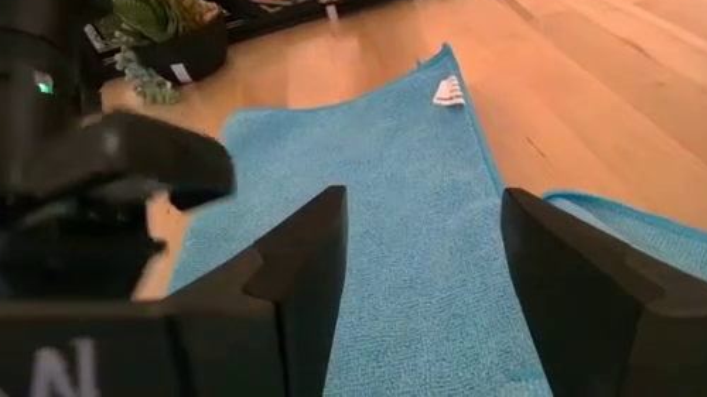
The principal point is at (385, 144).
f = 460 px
### Using the camera's axis convention (x right, y down, z forward), give the vector in cm that goes from the gripper's fingertips to the white label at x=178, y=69.
(-22.7, -9.3, 36.6)

